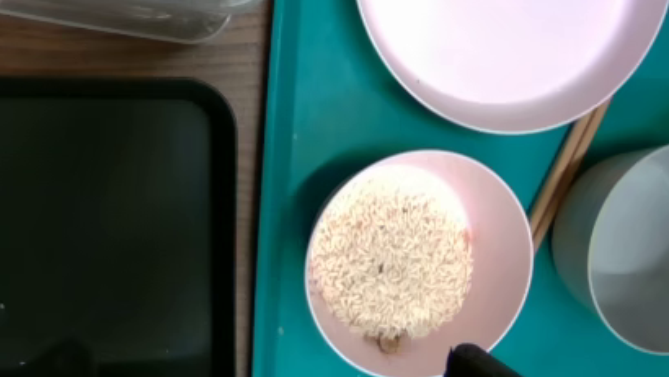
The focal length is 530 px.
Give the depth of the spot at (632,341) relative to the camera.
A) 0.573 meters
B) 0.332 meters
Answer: B
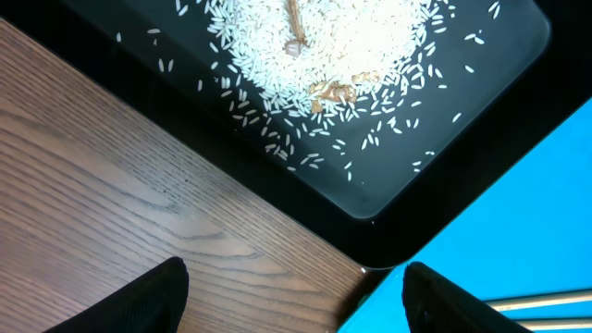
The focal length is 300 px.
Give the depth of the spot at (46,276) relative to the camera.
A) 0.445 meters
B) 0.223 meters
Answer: B
